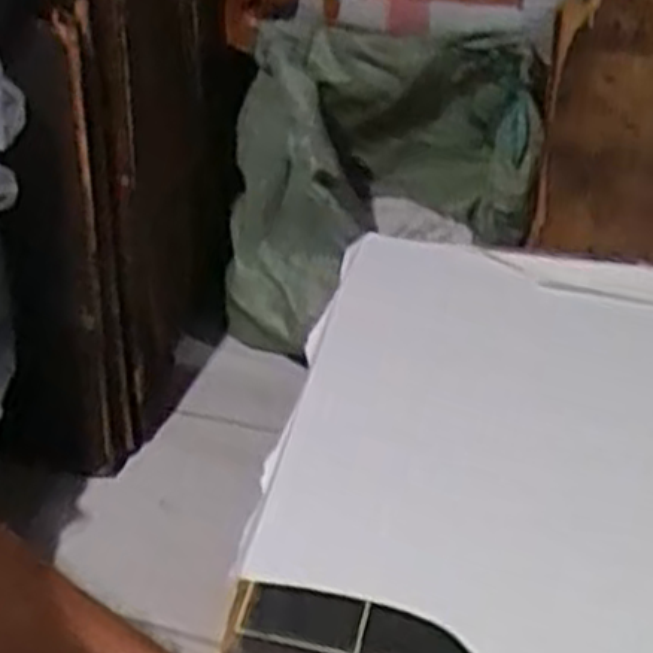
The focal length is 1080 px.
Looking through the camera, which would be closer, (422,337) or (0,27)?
(422,337)

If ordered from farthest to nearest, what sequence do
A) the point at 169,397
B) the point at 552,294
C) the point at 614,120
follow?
the point at 169,397 → the point at 614,120 → the point at 552,294

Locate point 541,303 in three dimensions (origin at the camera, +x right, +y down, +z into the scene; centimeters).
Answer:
(24.3, -2.7, 123.9)

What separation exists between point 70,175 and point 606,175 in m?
0.76

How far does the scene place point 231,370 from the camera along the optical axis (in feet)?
6.41

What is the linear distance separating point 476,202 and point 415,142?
0.16 meters

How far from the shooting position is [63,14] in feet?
4.67

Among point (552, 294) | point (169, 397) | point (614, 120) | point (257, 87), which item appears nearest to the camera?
point (552, 294)

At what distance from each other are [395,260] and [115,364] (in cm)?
65.7

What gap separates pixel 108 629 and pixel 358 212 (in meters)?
1.31

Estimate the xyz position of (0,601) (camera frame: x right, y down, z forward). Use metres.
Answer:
(-0.146, 0.123, 0.483)

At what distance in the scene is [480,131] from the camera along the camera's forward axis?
185.2 cm

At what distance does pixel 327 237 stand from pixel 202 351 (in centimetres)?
36.5

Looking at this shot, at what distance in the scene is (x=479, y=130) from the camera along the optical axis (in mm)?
1860

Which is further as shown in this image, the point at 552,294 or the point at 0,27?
the point at 0,27

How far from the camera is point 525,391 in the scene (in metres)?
1.26

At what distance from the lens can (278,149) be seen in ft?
5.75

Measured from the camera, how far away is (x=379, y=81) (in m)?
1.90

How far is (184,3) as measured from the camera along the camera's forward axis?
1.80 m

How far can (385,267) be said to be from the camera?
1306 millimetres

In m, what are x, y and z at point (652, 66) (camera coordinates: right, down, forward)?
(0.385, -0.308, 1.294)

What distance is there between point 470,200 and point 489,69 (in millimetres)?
229
